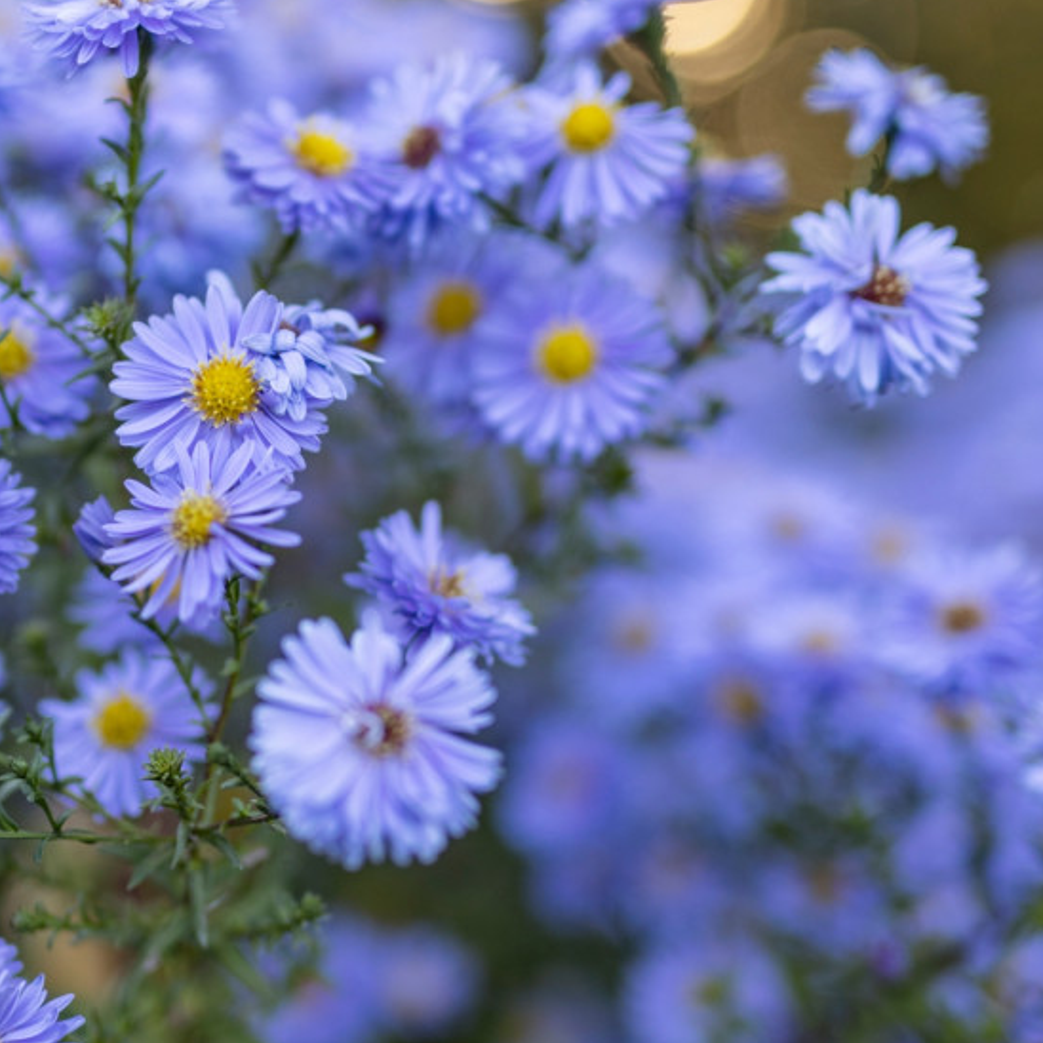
> How far does the camera sit from the blue aster flower @ (373, 743) (centimeters)? Number only.
28.1
> What distance separates the spot at pixel (143, 495) from the camera (centimeters)? Number only.
29.0
> Tell me the distance from the viewpoint to the spot at pixel (552, 118). I need it in centimeters. Number only.
33.5
> Say the depth of the spot at pixel (337, 716). I need it in centimeters. Number only.
28.2
> distance camera the spot at pixel (876, 269)
I need it in centimeters. Number only.
31.6
